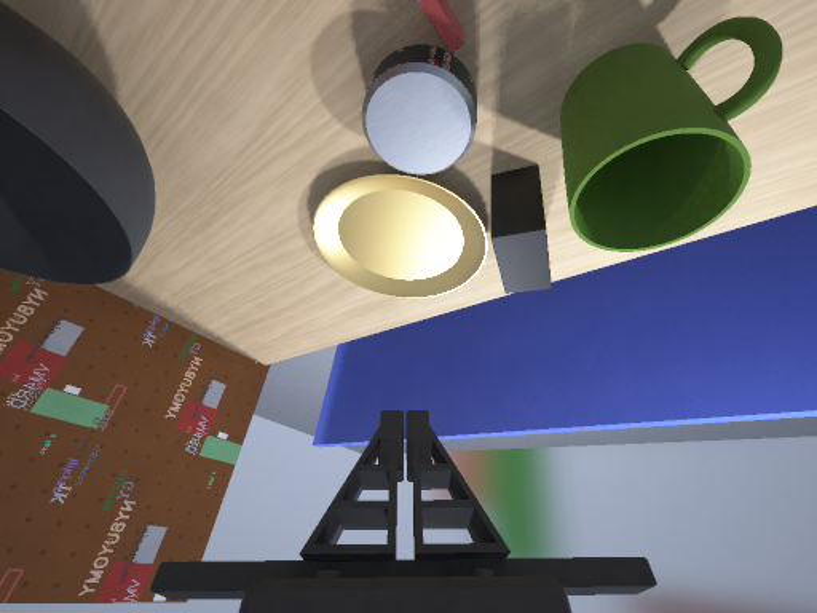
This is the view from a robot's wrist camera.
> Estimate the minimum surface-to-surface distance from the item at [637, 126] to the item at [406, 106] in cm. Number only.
6.1
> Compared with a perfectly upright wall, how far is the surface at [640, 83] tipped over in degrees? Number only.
3
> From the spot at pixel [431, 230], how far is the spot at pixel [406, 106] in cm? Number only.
15.5
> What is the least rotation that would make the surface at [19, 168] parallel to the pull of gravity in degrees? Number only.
44
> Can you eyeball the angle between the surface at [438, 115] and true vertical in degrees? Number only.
90
